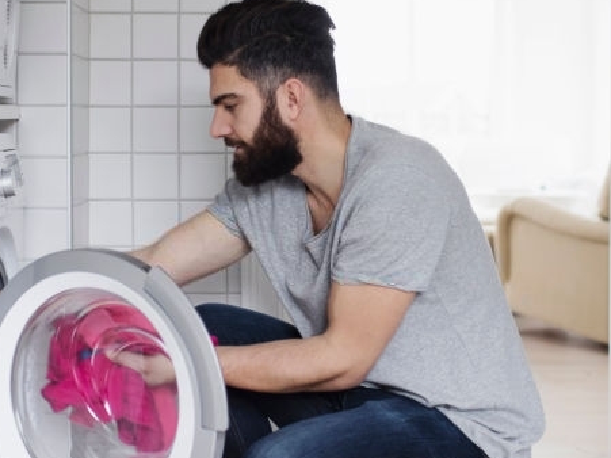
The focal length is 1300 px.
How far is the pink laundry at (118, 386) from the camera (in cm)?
208.8
